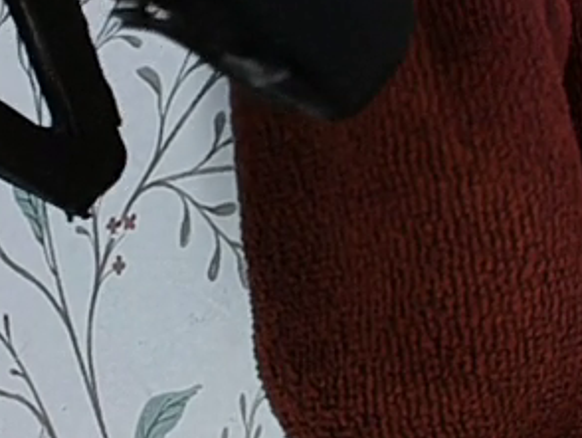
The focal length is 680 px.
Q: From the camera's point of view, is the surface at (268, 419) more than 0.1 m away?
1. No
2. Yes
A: 2
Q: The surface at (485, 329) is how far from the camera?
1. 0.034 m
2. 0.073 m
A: 2
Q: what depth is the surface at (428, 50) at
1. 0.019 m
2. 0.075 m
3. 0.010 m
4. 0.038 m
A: 2
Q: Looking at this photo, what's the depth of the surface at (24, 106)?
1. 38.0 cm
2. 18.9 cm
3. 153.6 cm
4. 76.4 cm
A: 2
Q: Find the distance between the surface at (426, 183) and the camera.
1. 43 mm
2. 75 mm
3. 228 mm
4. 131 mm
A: 2
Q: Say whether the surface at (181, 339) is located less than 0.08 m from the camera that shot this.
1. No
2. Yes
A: 1
